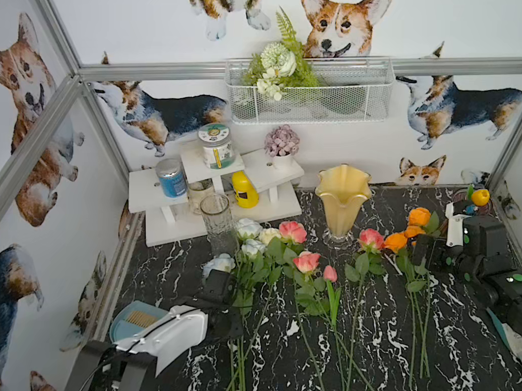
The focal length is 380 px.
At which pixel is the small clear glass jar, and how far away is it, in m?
(198, 190), 1.115 m
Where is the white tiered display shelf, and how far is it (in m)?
(252, 187), 1.055 m
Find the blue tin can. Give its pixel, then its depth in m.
(172, 175), 0.947 m
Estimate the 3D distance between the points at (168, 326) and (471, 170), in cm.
107.0
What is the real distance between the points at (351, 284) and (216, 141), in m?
0.506
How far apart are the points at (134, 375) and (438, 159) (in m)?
1.072
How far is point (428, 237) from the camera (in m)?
0.743
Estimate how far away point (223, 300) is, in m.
0.734
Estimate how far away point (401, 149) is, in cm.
118.6
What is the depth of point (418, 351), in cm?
89.1
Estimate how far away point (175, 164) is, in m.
0.982
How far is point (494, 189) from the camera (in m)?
1.269
